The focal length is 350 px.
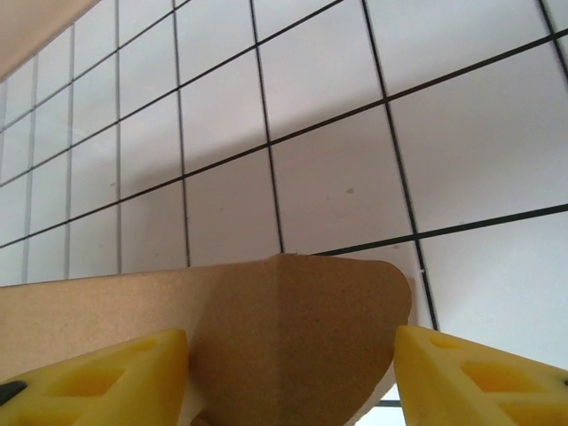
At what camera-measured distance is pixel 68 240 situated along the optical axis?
433mm

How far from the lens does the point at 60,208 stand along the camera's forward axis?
1.470 ft

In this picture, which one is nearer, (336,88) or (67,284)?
(67,284)

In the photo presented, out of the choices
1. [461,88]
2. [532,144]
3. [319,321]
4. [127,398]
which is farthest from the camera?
[461,88]

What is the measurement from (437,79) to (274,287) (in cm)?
21.2

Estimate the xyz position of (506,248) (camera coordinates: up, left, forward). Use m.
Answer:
(-0.018, -0.128, 0.200)

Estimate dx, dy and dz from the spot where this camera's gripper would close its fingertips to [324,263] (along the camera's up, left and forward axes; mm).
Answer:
(22, -9, 0)

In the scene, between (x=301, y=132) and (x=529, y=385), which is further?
(x=301, y=132)

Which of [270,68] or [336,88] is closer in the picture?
[336,88]

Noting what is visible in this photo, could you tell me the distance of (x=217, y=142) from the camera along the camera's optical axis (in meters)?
0.326

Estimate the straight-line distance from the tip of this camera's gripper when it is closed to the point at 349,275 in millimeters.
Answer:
24

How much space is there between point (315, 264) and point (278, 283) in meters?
0.012

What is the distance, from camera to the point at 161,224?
34.8cm

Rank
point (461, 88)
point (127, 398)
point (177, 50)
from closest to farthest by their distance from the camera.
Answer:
point (127, 398) < point (461, 88) < point (177, 50)

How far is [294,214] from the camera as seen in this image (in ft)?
0.899

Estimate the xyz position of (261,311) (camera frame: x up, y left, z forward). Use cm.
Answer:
(-2.3, 0.5, 8.6)

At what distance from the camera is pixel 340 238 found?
252mm

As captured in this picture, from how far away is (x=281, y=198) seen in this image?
282 mm

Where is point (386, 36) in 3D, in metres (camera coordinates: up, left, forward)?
(0.133, -0.076, 0.257)

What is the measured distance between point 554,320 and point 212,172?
10.60 inches

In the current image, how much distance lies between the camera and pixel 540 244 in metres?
0.192

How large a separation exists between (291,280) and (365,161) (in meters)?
0.182

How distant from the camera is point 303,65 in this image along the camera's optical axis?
11.46 inches

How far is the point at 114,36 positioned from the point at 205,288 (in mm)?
470

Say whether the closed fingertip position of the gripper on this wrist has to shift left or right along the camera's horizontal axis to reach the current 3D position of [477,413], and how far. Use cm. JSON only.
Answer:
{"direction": "right", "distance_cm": 2.8}

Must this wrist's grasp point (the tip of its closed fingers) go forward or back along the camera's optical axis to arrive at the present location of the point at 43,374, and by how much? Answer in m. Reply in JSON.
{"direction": "back", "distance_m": 0.025}

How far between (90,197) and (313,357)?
41.4cm
